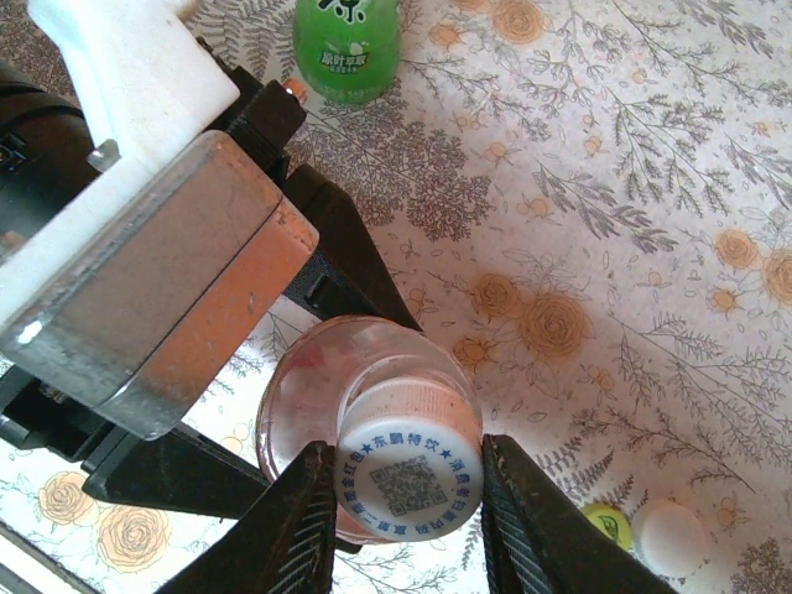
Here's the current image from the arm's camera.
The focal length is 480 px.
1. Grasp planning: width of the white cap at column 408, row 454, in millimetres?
27
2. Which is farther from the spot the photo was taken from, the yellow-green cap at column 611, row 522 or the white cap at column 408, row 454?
yellow-green cap
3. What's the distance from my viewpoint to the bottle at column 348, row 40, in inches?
10.2
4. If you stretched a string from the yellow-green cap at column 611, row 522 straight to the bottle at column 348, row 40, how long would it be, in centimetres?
30.3
